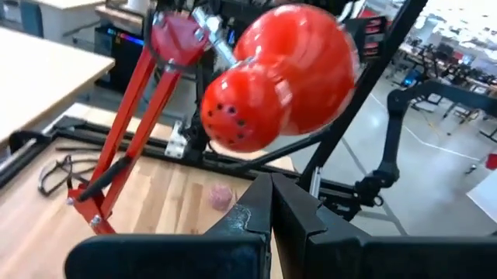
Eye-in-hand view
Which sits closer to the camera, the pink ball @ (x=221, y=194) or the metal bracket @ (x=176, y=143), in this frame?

the pink ball

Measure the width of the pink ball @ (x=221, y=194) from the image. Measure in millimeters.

~56 mm

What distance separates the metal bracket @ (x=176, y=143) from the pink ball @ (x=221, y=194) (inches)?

~9.4 in

